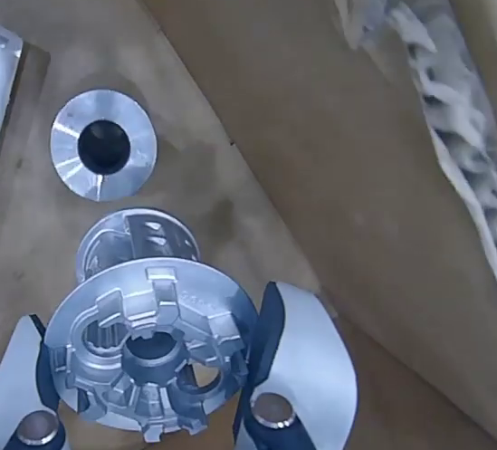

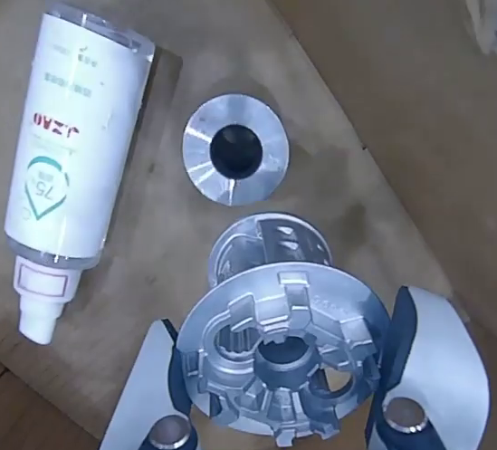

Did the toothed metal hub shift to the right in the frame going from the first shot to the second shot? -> yes
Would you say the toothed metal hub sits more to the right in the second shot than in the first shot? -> yes
